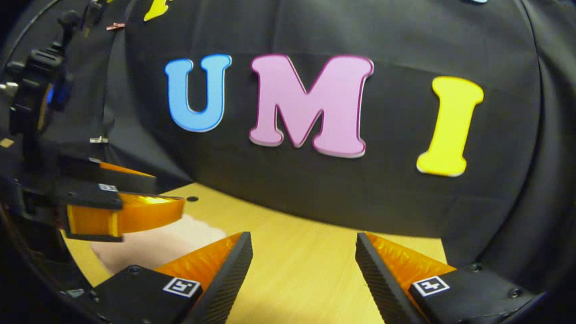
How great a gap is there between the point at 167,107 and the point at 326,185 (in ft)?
2.50

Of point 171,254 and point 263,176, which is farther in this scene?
point 263,176

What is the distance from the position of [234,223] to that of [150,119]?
699 millimetres

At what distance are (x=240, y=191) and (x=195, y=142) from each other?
29.4cm

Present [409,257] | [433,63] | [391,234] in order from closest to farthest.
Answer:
1. [409,257]
2. [433,63]
3. [391,234]

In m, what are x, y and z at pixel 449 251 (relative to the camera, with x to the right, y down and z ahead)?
(0.579, 0.399, 0.557)

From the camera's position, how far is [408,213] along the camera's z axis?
1.925 ft

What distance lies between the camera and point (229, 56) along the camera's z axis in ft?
2.11

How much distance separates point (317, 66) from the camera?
545 millimetres

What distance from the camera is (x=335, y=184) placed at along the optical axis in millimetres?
653

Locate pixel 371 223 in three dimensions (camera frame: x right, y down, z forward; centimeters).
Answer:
(27.7, 24.3, 66.4)

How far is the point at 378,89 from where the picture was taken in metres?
0.50

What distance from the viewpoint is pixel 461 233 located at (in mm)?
520

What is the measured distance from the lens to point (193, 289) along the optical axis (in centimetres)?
6.9

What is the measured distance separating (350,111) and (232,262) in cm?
53.2

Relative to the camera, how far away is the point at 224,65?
64.8 centimetres

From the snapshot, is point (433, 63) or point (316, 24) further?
point (316, 24)

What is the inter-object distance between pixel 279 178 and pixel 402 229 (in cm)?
47.0

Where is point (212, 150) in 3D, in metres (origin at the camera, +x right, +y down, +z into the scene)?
(-0.295, -0.044, 0.803)

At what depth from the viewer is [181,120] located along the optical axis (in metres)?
0.79

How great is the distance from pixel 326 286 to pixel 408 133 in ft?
1.66

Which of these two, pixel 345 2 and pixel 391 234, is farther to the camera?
pixel 391 234

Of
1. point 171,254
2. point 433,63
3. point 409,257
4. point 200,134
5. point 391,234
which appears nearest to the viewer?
point 409,257
